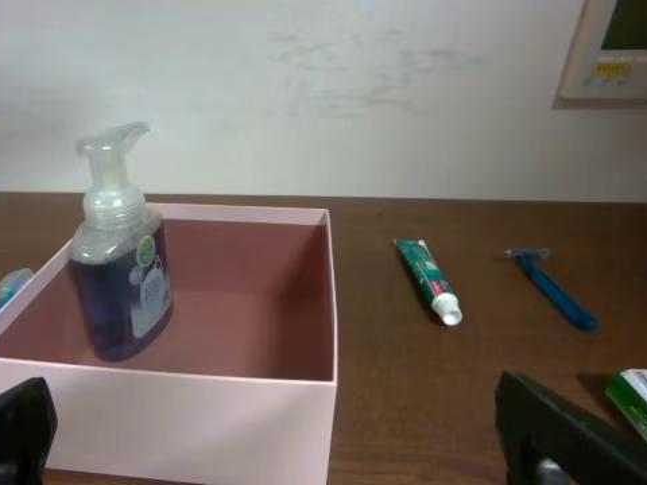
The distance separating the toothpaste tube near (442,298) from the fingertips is 12.8 inches.
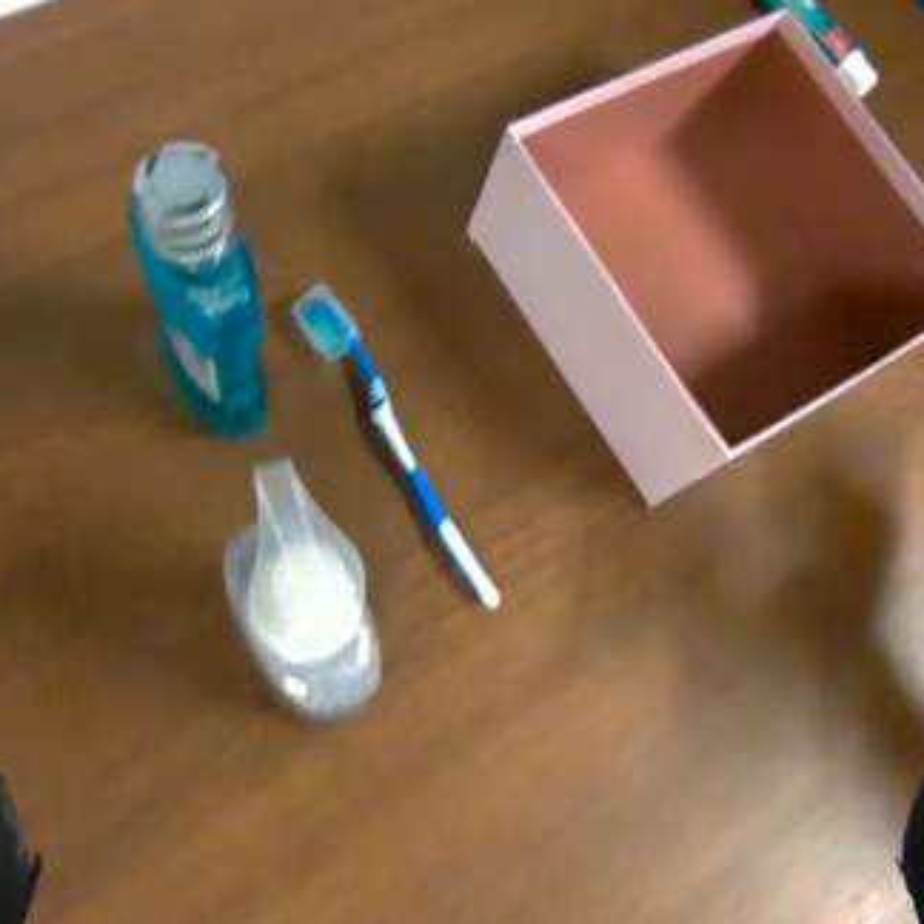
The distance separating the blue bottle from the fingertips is 10.9 inches.
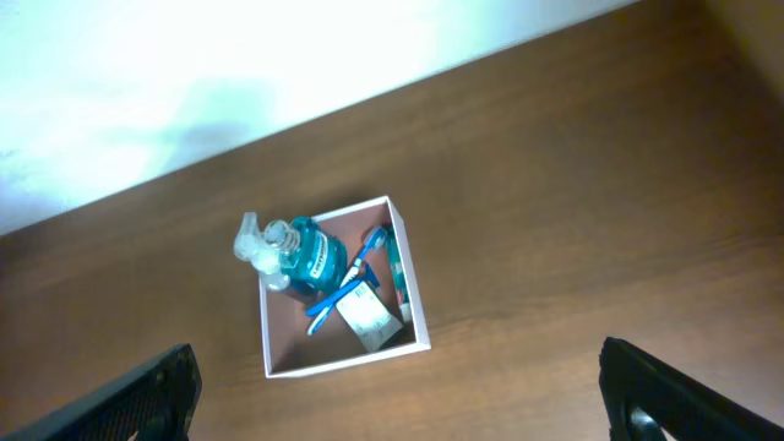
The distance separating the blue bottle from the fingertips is 15.9 inches.
